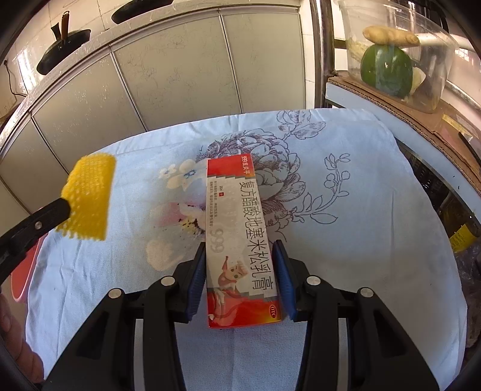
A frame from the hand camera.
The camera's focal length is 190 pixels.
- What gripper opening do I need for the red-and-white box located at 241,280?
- Roughly 3.9 centimeters
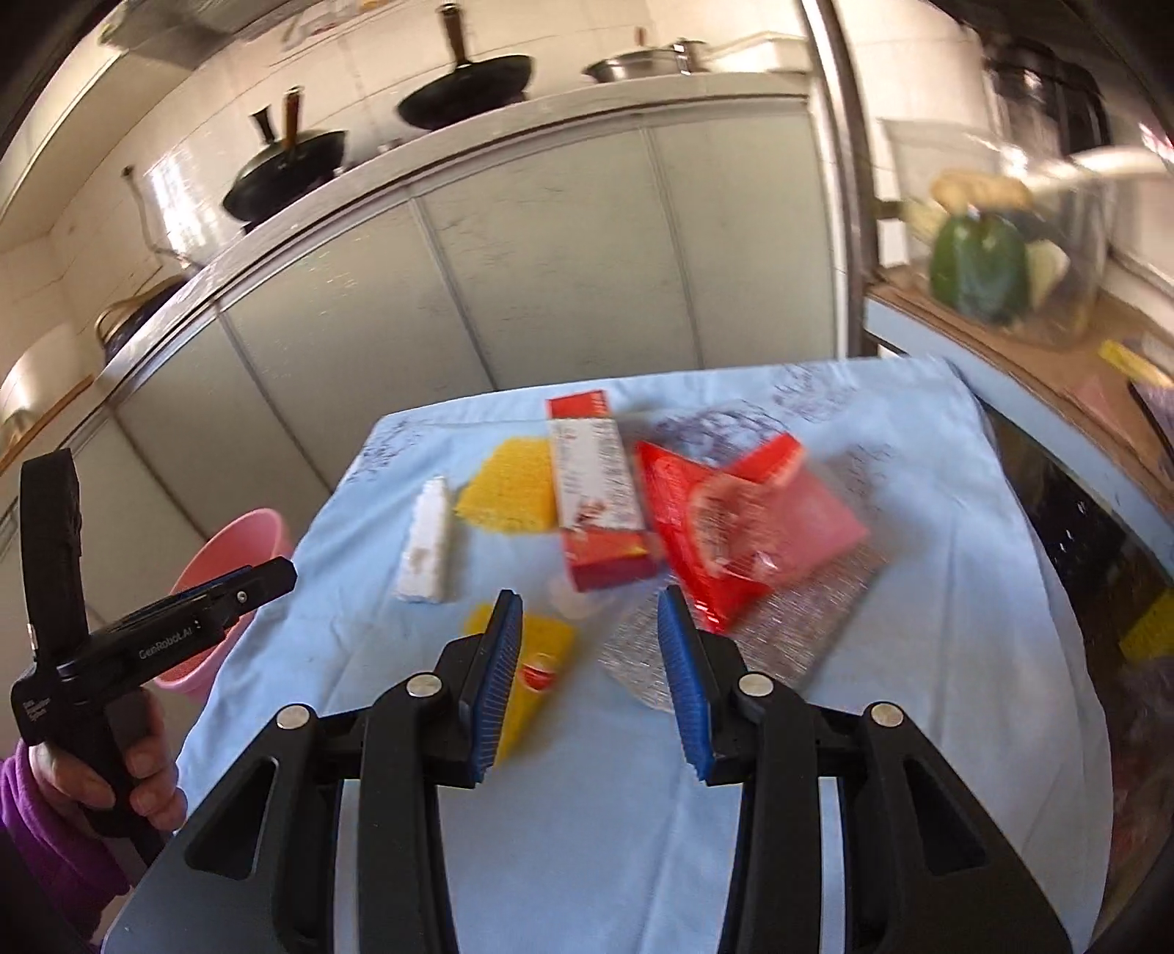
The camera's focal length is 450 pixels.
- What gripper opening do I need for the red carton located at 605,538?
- Roughly 4.1 centimeters
